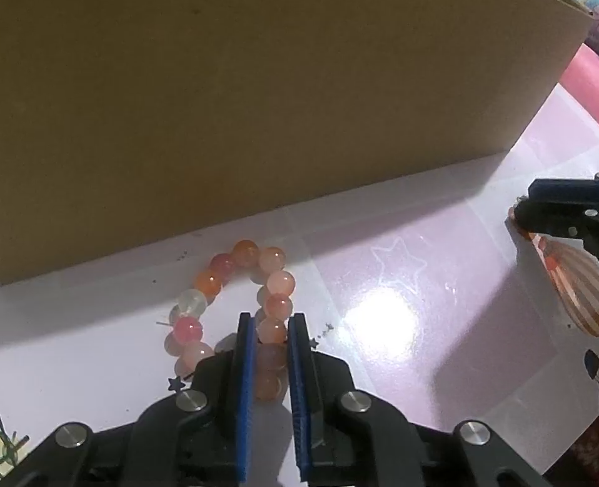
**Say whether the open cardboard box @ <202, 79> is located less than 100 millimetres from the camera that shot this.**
Yes.

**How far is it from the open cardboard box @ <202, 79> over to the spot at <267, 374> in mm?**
Approx. 90 millimetres.

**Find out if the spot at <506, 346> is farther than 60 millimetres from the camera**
Yes.

